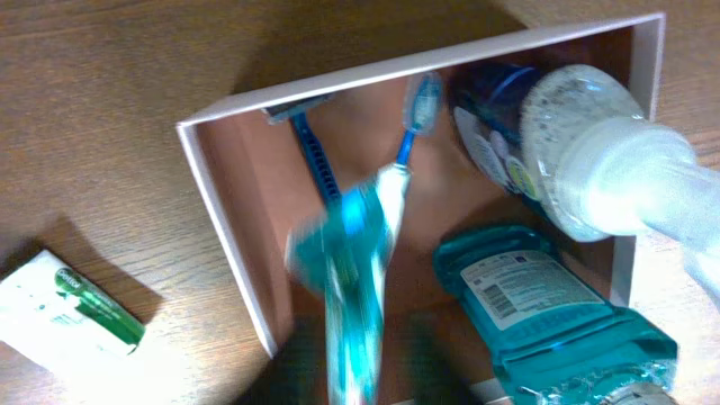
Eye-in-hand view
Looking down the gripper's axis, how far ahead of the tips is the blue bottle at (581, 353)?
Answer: 53 mm
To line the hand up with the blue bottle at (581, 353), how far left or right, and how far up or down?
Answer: right by 106 mm, down by 68 mm
